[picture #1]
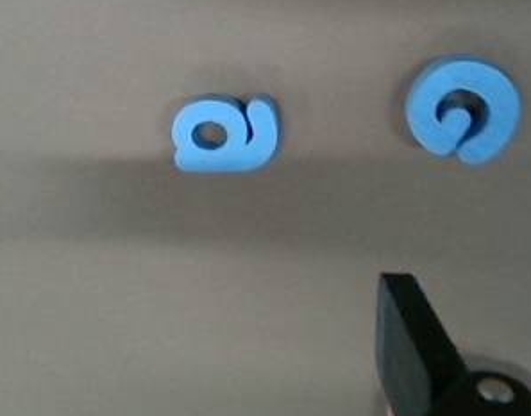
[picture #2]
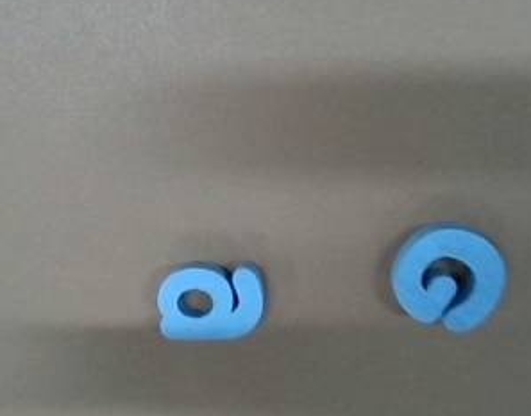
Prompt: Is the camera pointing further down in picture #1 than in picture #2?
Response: yes

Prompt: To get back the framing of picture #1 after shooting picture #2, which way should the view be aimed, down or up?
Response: down

